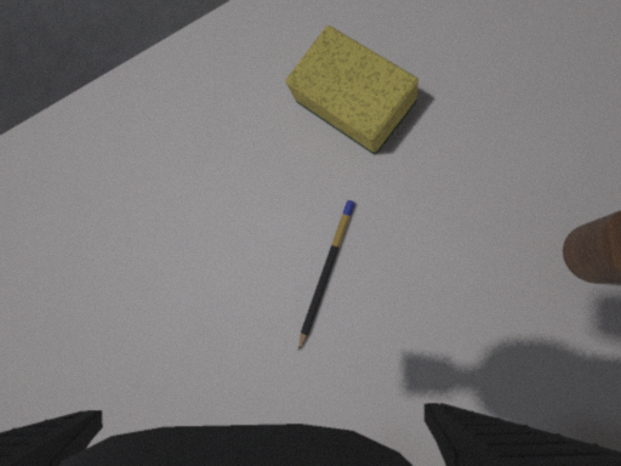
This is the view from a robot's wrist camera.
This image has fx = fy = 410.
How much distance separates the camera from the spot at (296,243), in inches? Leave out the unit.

13.4

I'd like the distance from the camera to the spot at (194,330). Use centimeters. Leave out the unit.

34.8

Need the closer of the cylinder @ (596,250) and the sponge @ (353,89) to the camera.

cylinder

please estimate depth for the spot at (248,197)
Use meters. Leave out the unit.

0.355

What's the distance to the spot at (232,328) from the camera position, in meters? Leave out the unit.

0.341

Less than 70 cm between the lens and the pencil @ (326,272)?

Yes.

